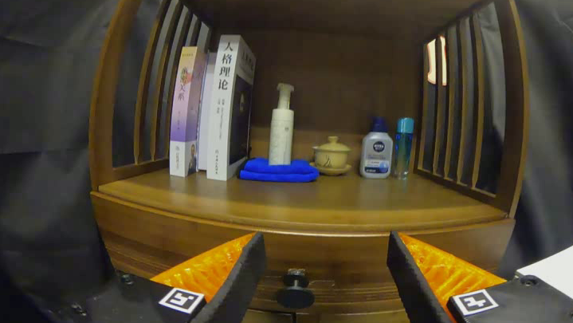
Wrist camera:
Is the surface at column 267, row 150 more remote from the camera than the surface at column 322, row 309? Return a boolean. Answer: true
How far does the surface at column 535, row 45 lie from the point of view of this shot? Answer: 59.9 cm, roughly.
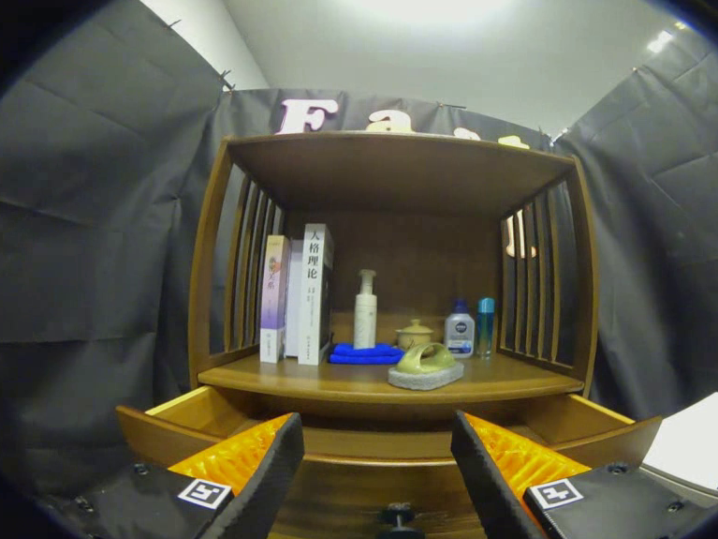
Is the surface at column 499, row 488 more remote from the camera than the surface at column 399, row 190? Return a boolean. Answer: false
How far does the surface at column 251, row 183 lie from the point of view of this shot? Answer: 55.4 cm, roughly.
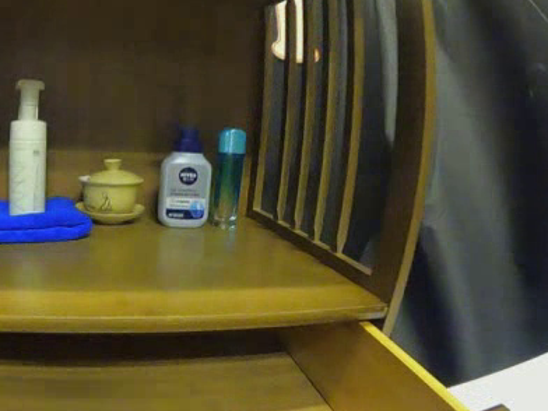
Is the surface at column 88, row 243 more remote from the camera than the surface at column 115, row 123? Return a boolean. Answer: false
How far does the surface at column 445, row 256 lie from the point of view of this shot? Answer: 103.2 cm, roughly.
